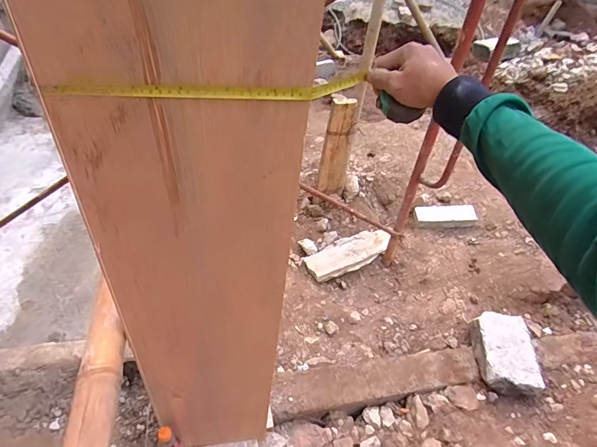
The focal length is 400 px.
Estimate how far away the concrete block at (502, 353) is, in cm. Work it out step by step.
Edges: (492, 311), (517, 395)
Real span ≈ 35.3 cm
Span in the image = √((517 − 492)² + (395 − 311)²) = 88 px
Distance from the camera = focal length × real span / span in the image = 400 × 35.3 / 88 = 160.5 cm
